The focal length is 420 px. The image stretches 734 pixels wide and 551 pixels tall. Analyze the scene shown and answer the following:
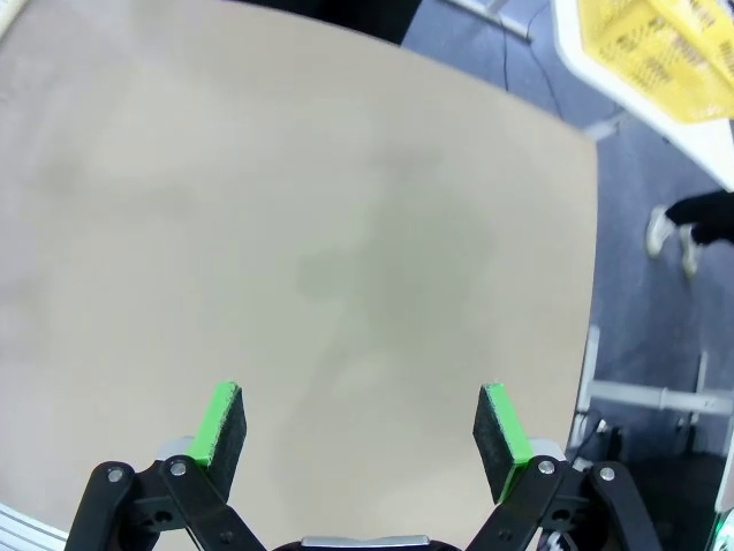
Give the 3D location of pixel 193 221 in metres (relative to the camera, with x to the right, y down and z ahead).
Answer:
(-0.164, -0.051, 0.365)

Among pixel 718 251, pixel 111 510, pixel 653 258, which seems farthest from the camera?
pixel 718 251

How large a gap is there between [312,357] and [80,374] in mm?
228

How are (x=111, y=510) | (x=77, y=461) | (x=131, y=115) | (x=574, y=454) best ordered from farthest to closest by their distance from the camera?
(x=574, y=454) → (x=131, y=115) → (x=77, y=461) → (x=111, y=510)

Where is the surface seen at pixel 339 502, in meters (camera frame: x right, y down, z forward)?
(-0.027, 0.221, 0.362)

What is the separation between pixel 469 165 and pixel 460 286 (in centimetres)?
14.2

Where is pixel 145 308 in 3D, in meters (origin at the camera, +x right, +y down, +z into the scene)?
(-0.203, 0.029, 0.342)

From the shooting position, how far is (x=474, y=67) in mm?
1604

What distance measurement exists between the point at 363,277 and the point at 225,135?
201 millimetres

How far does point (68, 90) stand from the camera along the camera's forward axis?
0.346 m

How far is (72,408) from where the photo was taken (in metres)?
0.307

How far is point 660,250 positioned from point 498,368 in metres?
1.981

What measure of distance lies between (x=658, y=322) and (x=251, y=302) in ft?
6.914

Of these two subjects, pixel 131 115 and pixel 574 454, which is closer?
pixel 131 115

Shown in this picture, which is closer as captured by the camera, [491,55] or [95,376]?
[95,376]

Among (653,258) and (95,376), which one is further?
(653,258)

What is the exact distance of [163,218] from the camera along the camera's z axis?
0.358 meters

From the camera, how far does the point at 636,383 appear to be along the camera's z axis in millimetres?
1644

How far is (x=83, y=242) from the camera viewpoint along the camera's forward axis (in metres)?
0.334

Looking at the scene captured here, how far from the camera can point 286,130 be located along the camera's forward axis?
0.403 m

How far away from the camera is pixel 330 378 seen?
37.8 centimetres

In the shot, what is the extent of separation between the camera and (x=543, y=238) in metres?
0.472

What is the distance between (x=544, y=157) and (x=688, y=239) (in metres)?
2.085
